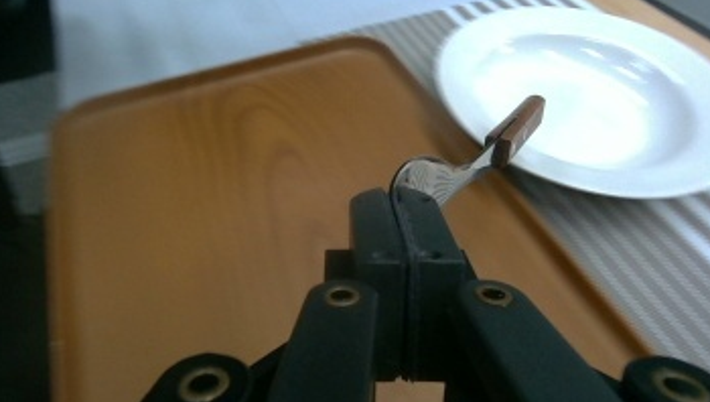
Of point (82, 29) and point (542, 197), which sits deeper in the scene? -> point (82, 29)
Compute the depth of the wooden tray at (205, 210) in camera coordinates. Report lengths in inches. -> approximately 10.8 inches
is the camera less than 6 inches away from point (143, 238) -> nope
